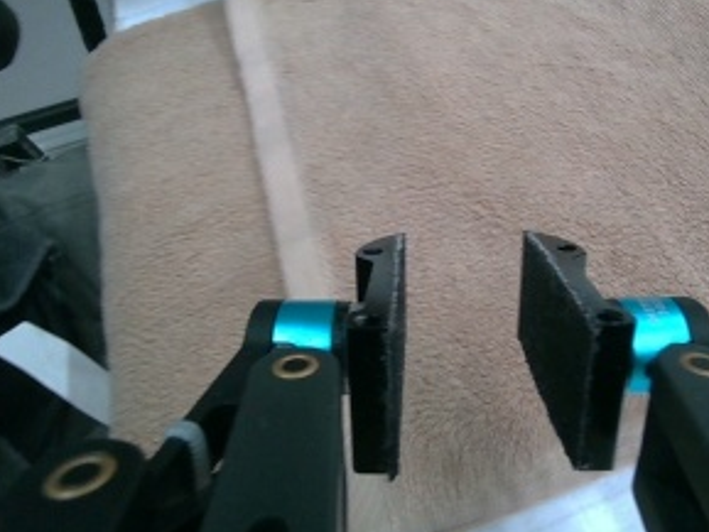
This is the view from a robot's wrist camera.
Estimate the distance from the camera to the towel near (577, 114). 24.0 centimetres
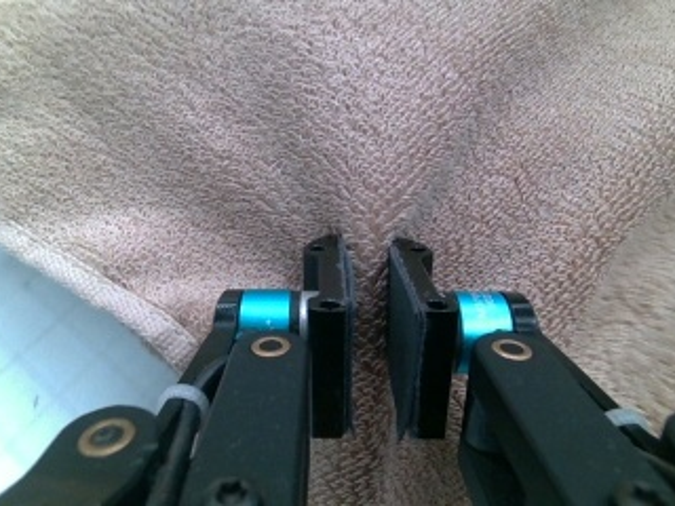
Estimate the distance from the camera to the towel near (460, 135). 13.9 centimetres
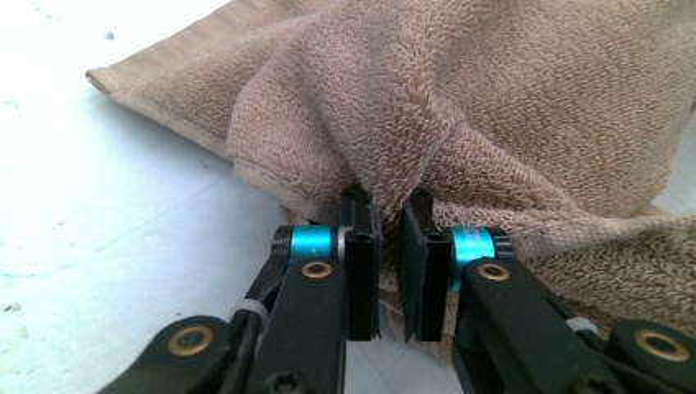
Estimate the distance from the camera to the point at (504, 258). 7.7 centimetres
